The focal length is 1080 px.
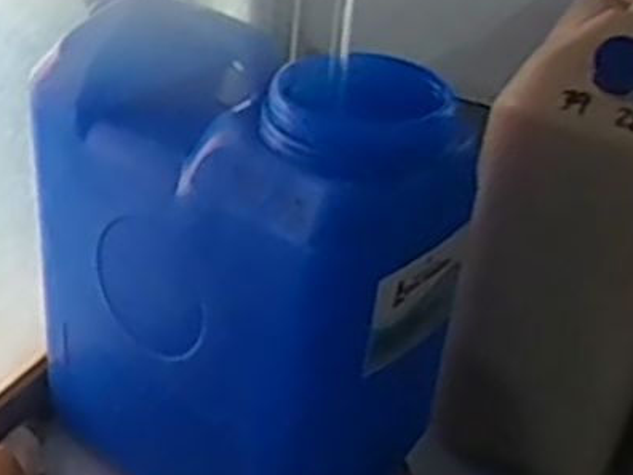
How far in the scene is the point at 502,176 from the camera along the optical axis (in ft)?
2.74

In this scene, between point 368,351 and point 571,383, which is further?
point 571,383

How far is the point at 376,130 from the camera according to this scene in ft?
2.14

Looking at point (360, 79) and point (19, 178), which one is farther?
point (19, 178)

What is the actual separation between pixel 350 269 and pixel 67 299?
11.05 inches

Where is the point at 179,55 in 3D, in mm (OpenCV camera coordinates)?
(-96, -128, 754)

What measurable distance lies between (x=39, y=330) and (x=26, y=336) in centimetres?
1.2

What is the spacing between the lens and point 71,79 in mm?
764

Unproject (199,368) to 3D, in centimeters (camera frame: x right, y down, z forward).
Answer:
(-8.1, 9.1, 74.0)

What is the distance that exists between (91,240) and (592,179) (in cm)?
36.9

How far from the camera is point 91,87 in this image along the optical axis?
0.76 metres

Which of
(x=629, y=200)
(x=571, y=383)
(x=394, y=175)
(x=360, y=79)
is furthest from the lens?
(x=571, y=383)

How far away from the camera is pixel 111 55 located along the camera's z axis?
753 millimetres

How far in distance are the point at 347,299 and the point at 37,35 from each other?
323 millimetres

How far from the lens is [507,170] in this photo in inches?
32.63

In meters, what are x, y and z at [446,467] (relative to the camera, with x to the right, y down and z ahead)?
(0.110, 0.195, 0.922)

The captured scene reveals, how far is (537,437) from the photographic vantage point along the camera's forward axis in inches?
37.17

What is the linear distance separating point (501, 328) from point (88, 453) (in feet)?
1.21

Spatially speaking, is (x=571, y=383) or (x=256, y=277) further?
(x=571, y=383)

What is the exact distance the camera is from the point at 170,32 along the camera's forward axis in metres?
0.75

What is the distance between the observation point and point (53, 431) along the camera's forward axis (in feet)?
3.14

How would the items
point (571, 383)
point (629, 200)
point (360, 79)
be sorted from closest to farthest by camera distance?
point (360, 79) < point (629, 200) < point (571, 383)

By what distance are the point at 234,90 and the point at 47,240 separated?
214mm
